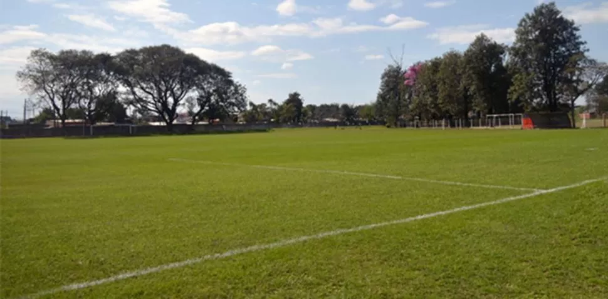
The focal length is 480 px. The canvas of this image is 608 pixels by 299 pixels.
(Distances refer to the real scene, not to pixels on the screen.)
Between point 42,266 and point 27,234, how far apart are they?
184 centimetres

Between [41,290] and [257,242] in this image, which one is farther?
[257,242]

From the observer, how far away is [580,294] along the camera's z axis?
13.1ft

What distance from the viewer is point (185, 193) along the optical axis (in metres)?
10.2

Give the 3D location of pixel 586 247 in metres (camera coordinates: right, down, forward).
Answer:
(3.06, 1.06, 5.21)

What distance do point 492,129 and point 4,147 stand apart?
57.3 metres

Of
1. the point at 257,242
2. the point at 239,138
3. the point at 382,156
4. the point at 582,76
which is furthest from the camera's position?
the point at 582,76

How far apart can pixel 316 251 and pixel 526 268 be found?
212 cm

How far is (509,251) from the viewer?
202 inches

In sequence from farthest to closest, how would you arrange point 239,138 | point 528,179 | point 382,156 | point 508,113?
point 508,113 → point 239,138 → point 382,156 → point 528,179

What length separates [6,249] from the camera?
5.77 metres

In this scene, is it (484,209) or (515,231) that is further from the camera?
(484,209)

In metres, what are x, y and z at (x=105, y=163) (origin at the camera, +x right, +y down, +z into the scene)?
(-8.12, 0.58, 19.67)

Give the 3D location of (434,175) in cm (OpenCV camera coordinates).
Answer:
(332, 66, 1221)

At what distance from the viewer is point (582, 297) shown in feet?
12.9

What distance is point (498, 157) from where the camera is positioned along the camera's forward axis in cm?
1728

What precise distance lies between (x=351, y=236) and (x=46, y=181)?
10829mm

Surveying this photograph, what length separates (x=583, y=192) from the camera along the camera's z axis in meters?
8.05

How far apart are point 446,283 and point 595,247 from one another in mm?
2086

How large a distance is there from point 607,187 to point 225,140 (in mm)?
39933

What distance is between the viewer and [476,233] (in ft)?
19.5

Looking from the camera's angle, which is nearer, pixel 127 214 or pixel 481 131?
pixel 127 214

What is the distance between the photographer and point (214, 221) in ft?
23.3
